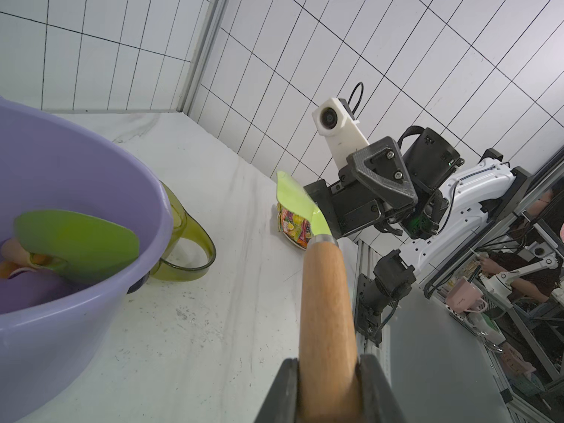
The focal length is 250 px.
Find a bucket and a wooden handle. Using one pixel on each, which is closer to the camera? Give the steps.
Bucket: at (28, 162), depth ≈ 22.7 cm
Wooden handle: at (329, 422), depth ≈ 7.1 cm
Comparison: 7.1 < 22.7
Closer: wooden handle
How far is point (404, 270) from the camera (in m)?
0.54
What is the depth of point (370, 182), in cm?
21.6
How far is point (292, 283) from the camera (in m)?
0.52
